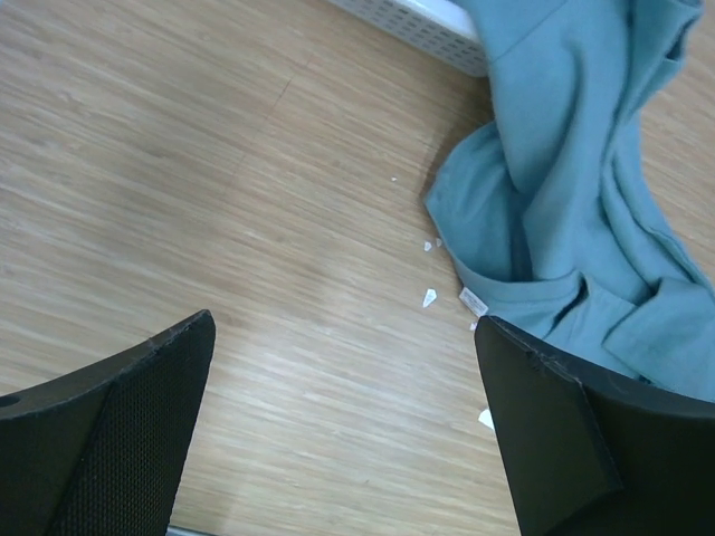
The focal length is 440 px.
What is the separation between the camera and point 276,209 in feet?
1.055

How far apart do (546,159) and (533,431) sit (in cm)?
22.7

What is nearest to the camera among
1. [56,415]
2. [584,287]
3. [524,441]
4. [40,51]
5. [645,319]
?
[56,415]

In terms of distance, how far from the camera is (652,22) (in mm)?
231

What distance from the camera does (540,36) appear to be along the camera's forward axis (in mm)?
234

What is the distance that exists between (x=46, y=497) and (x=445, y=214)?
0.309 metres

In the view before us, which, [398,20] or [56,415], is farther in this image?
[398,20]

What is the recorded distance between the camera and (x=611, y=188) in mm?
338

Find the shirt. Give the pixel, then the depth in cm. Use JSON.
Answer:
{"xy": [570, 190], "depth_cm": 27.8}

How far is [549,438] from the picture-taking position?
3.81 inches

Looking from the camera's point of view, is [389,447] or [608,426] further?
[389,447]

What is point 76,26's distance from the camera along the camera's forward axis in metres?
0.284

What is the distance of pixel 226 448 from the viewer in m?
0.319

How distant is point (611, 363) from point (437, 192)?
0.228 meters

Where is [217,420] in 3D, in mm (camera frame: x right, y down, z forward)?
(-102, 109, 317)

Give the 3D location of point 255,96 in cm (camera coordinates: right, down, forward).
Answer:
(-7.4, -12.5, 31.5)

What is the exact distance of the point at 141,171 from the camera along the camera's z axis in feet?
0.976

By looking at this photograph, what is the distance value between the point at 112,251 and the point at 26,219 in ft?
0.180
